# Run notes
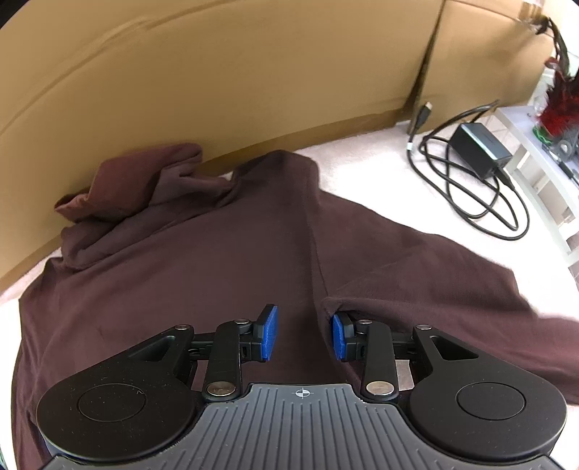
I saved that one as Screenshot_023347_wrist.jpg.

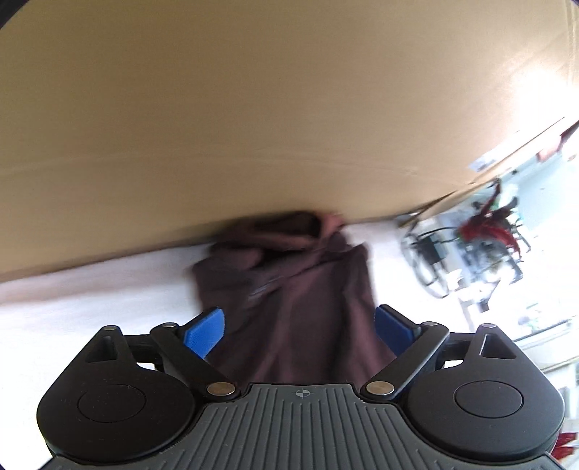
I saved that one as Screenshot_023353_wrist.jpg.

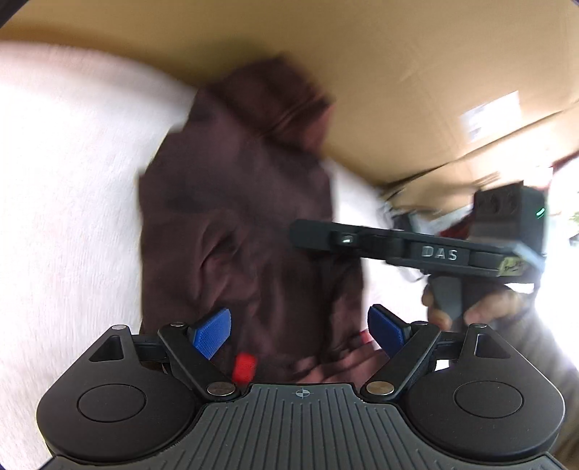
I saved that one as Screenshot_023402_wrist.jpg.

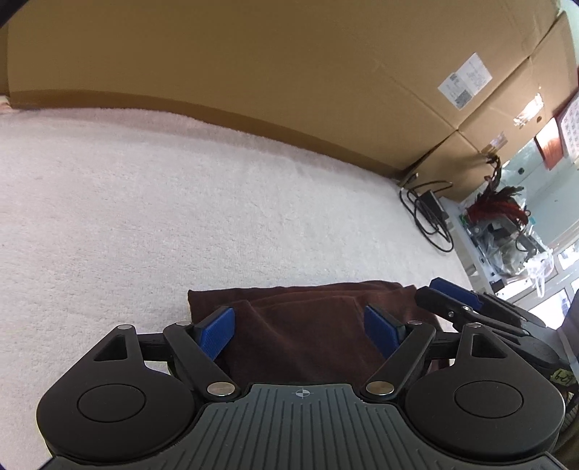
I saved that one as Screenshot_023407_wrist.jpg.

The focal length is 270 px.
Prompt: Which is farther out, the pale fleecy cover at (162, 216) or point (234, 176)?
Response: point (234, 176)

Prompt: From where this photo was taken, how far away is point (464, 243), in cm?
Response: 55

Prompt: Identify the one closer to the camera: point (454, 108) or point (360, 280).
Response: point (360, 280)

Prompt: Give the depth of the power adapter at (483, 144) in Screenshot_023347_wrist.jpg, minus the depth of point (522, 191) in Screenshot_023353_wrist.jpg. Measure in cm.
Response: -67

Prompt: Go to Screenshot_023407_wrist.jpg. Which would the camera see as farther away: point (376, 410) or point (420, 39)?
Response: point (420, 39)

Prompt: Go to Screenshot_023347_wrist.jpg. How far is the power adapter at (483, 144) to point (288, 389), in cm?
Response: 26

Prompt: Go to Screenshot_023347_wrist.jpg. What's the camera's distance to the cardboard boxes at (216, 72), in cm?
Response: 14

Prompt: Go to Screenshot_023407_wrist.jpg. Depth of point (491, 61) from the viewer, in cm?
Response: 25

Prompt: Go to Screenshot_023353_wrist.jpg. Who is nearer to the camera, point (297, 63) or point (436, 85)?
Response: point (297, 63)

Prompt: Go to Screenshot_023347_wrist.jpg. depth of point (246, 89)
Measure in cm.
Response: 17

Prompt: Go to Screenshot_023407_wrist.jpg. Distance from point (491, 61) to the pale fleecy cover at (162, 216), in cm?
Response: 48

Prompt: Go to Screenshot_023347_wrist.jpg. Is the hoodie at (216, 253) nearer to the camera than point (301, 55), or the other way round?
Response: point (301, 55)

